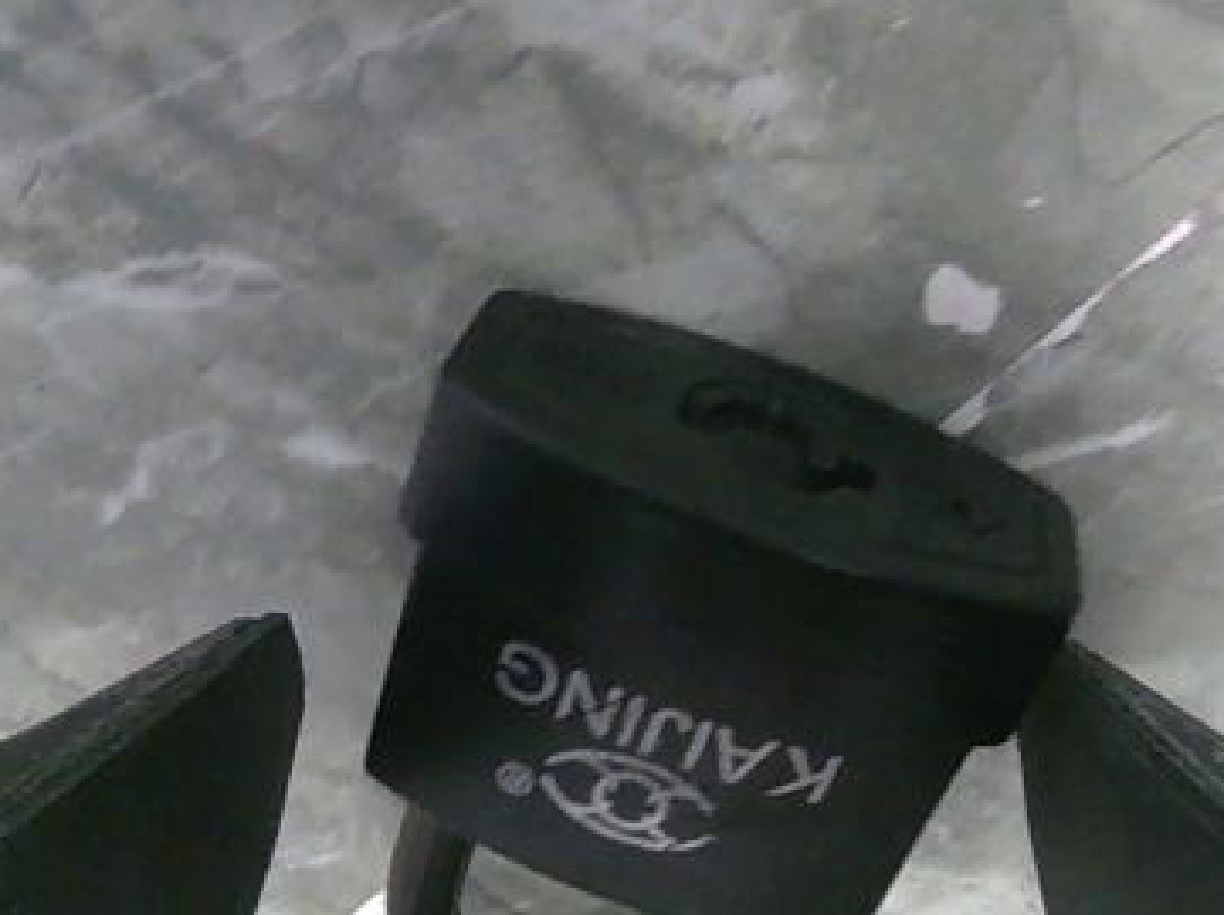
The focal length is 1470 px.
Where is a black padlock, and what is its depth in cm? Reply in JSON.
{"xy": [747, 587], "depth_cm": 11.8}
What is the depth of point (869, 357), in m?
0.138
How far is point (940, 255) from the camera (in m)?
0.133
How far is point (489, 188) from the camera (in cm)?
13.5
